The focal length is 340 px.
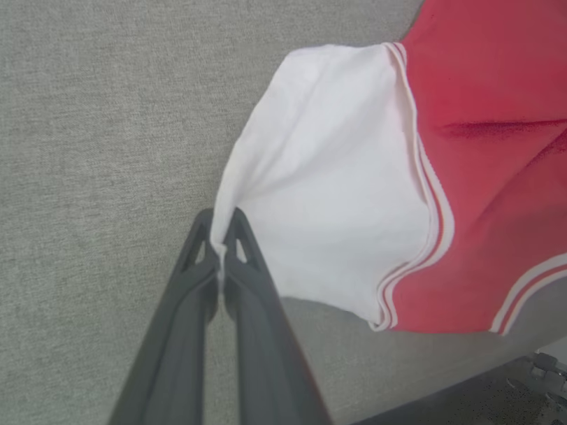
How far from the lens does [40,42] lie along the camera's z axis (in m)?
0.166

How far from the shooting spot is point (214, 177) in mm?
181

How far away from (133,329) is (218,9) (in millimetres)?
192

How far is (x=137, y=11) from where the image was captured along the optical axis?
0.186 metres

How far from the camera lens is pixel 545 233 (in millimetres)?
243

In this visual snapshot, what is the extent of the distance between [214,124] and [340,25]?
114mm

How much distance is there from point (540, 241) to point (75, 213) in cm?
28.0

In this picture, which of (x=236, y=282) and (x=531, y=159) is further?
(x=531, y=159)

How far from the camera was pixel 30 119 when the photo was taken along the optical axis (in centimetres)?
15.7

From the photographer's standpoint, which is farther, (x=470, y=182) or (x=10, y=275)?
(x=470, y=182)

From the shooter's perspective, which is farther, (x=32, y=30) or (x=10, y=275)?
(x=32, y=30)

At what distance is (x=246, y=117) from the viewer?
19.3 cm

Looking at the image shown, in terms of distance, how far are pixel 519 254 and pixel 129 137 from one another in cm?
24.6

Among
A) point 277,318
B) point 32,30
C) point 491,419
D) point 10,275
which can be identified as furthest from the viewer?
point 491,419

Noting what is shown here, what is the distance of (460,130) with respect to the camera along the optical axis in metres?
0.233

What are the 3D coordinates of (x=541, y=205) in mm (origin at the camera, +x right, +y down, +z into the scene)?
(169, -5, 244)

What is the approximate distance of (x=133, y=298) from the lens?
16.2cm

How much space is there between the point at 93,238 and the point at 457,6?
297 mm

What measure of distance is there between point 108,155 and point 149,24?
0.086 metres

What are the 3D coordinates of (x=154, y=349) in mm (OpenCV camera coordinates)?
(-23, 24, 59)

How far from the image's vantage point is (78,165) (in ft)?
0.527

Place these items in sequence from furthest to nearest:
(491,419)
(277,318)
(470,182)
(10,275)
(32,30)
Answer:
(491,419), (470,182), (32,30), (10,275), (277,318)

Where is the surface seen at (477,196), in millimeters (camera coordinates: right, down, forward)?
(117, -10, 222)
